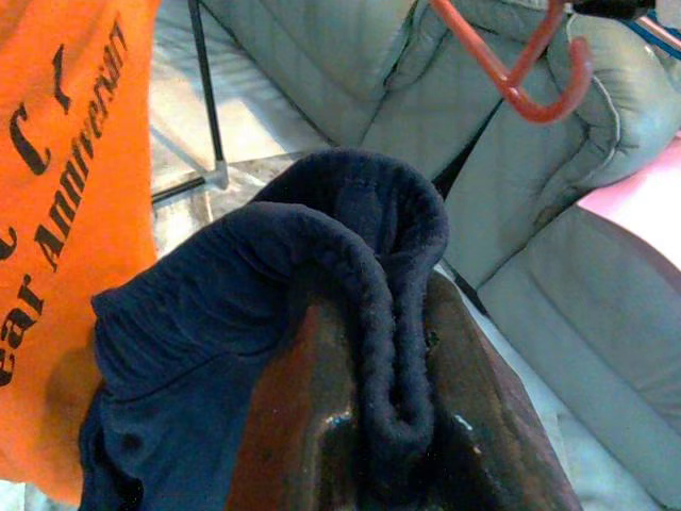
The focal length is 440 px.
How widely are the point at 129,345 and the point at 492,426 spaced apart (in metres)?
0.111

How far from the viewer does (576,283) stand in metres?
0.720

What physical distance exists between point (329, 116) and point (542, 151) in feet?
1.647

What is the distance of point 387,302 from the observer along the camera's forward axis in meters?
0.067

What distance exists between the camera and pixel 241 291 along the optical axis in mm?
101

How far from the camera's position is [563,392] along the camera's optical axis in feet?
2.898

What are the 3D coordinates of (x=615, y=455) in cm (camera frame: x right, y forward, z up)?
(54.8, 86.5, -39.9)

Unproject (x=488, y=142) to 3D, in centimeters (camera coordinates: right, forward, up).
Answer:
(27.2, 80.7, 21.7)

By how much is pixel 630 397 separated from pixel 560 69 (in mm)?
567

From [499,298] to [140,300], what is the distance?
87.9 cm

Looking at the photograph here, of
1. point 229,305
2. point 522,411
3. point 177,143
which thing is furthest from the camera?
point 177,143

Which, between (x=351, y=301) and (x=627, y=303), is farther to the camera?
(x=627, y=303)

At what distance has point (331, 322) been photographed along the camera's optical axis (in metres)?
0.067

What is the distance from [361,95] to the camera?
898mm

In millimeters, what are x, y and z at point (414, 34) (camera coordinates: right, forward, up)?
(127, 774, 404)

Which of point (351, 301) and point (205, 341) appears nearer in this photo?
point (351, 301)

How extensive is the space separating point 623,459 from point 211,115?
41.89 inches

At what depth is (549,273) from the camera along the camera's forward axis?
763mm

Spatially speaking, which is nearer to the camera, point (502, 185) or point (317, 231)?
point (317, 231)

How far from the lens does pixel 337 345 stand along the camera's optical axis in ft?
0.208

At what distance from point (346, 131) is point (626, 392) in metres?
0.772

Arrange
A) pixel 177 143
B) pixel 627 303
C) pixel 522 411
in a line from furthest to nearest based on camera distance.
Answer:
pixel 177 143 > pixel 627 303 > pixel 522 411

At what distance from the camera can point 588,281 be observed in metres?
0.695
